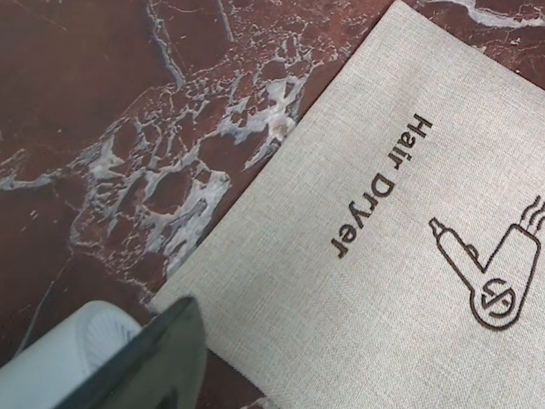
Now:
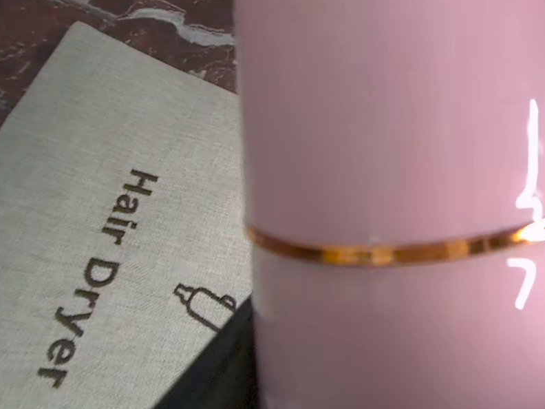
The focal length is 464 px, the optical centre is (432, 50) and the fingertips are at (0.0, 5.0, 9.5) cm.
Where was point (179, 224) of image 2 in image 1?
[441, 167]
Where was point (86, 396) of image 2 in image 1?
[355, 275]
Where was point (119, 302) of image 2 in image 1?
[389, 214]
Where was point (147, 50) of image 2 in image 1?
[443, 26]
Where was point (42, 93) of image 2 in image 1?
[368, 47]
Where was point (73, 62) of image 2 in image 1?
[390, 27]
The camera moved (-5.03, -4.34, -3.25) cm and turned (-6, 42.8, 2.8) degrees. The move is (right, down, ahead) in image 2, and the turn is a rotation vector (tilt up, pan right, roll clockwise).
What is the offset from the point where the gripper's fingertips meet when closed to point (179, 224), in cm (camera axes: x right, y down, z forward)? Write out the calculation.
In image 1: (441, 167)
Lens distortion: small
With the camera's turn undone = (441, 167) rotated by (6, -42.8, -2.8) degrees = (32, 153)
Disparity in x = 32 - 179 = -147 px
Pixels from centre = 32 - 432 = -400 px
Depth = (focal length * move right - pixels from centre * move ahead) / disparity = (464 * (-5.03) - (-400) * (-3.25)) / (-147) = (-2333.92 - 1300) / (-147) = -3633.92 / (-147) = 24.7 cm
Right of the camera: about -13.5 cm
Down from the camera: about 8.7 cm
Offset = (right, down, depth) - fingertips = (-13.5, 8.7, 24.7) - (0.0, 5.0, 9.5) = (-13.5, 3.7, 15.2) cm
Would closing now pinch that exact spot? no
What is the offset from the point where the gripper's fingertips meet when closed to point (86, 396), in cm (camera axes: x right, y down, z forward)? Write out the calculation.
In image 1: (355, 275)
Lens distortion: small
With the camera's turn undone = (355, 275) rotated by (6, -42.8, -2.8) degrees = (-120, 339)
Disparity in x = -120 - 86 = -206 px
Pixels from centre = -120 - 432 = -552 px
Depth = (focal length * move right - pixels from centre * move ahead) / disparity = (464 * (-5.03) - (-552) * (-3.25)) / (-206) = (-2333.92 - 1794) / (-206) = -4127.92 / (-206) = 20.0 cm
Right of the camera: about -15.0 cm
Down from the camera: about 14.0 cm
Offset = (right, down, depth) - fingertips = (-15.0, 14.0, 20.0) - (0.0, 5.0, 9.5) = (-15.0, 9.0, 10.5) cm
Would closing now pinch that exact spot? no
